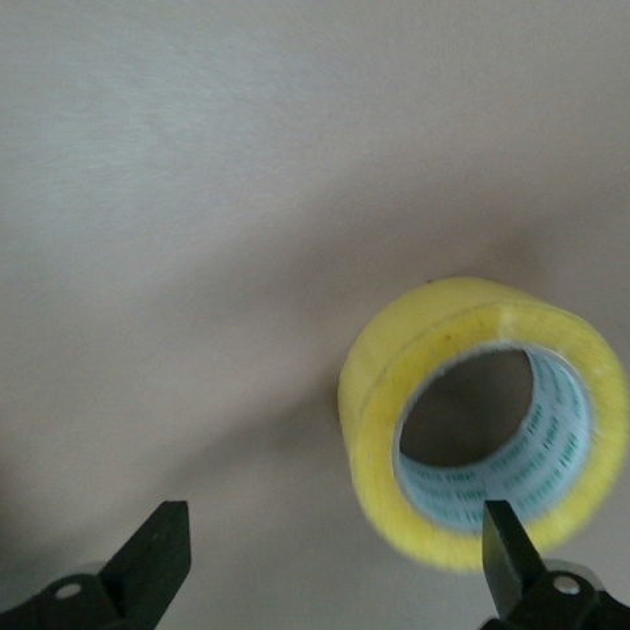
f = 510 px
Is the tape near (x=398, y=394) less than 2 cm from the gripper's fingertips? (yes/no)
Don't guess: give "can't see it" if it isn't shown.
no
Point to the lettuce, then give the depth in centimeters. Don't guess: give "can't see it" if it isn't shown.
can't see it
